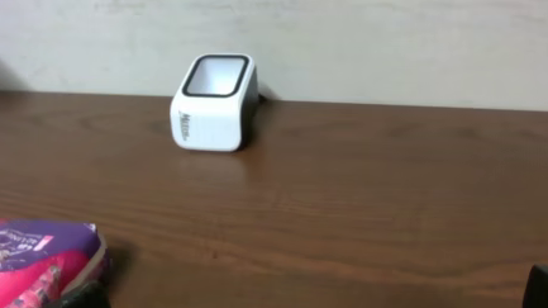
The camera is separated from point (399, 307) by 29 centimetres.
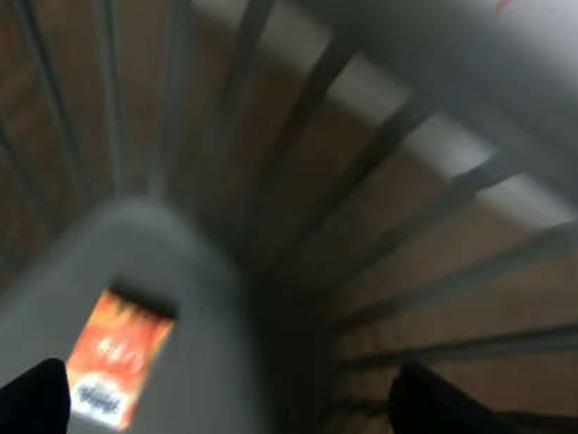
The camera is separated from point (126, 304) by 33 centimetres.
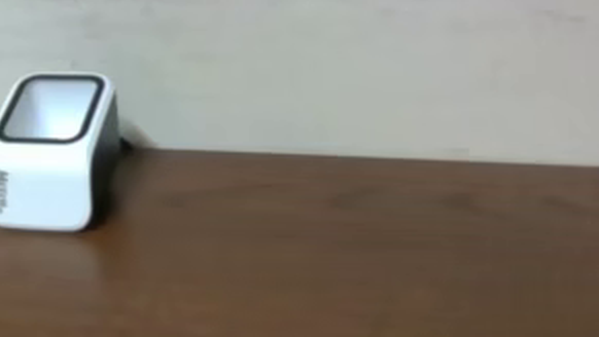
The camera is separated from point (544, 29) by 57 centimetres.
